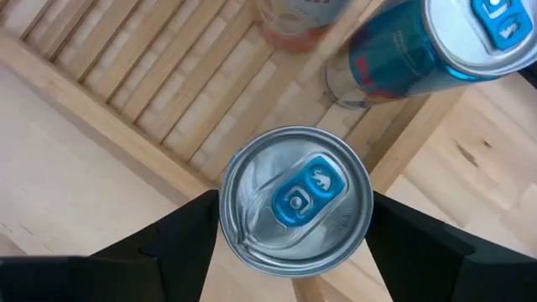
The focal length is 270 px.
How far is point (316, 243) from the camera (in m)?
0.093
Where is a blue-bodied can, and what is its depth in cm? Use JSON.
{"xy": [433, 45], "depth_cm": 9.7}
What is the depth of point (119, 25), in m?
0.218
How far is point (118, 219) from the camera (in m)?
0.229
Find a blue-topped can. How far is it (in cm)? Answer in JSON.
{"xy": [297, 192], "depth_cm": 8.9}
